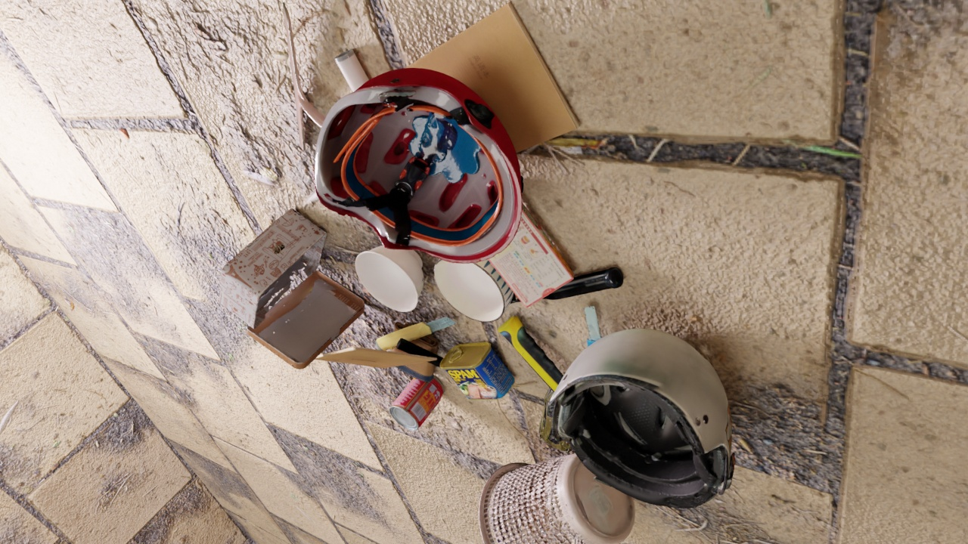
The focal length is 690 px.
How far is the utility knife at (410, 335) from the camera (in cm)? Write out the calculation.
Edges: (376, 345), (450, 318)
Physical size across the view ≈ 13.4 cm
Apparent size = √((450 − 376)² + (345 − 318)²) = 79 px
Depth = focal length × physical size ÷ apparent size = 690 × 13.4 ÷ 79 = 117.0 cm
